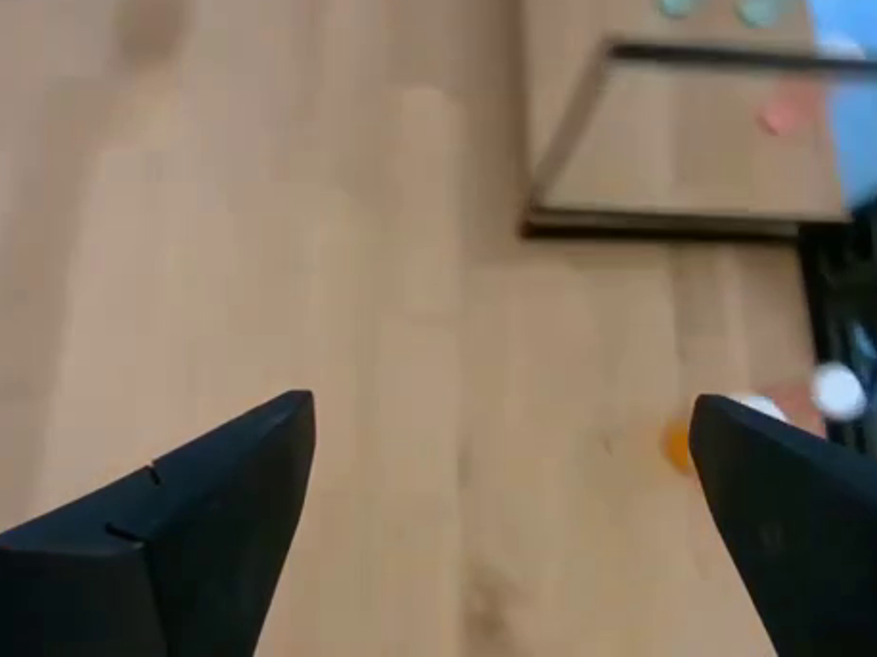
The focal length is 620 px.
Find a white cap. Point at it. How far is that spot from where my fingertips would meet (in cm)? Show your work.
Where the fingertips would meet: at (505, 426), depth ≈ 11.0 cm
White cap: at (839, 399), depth ≈ 32.9 cm
Ahead = object depth - fingertip depth = 32.9 - 11.0 = 21.9 cm
Right of the fingertips ≈ 20.0 cm
Down from the fingertips ≈ 2.4 cm
Total distance = √(ahead² + right² + down²) = √(21.9² + 20.0² + 2.4²) = 29.8 cm
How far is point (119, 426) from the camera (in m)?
0.354
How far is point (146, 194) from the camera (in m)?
0.390
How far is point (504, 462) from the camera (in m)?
0.368
